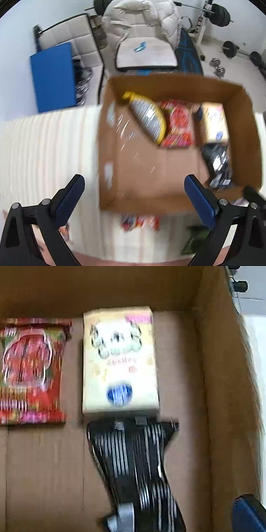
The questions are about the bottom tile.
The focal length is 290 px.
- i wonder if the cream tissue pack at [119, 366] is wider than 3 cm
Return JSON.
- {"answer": true}
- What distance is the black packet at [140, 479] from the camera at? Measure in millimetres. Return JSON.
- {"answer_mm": 231}
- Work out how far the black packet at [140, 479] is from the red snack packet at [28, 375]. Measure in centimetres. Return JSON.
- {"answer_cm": 13}
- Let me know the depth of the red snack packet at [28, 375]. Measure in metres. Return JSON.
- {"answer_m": 0.26}
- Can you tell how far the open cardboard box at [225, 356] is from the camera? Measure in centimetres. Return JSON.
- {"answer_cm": 20}
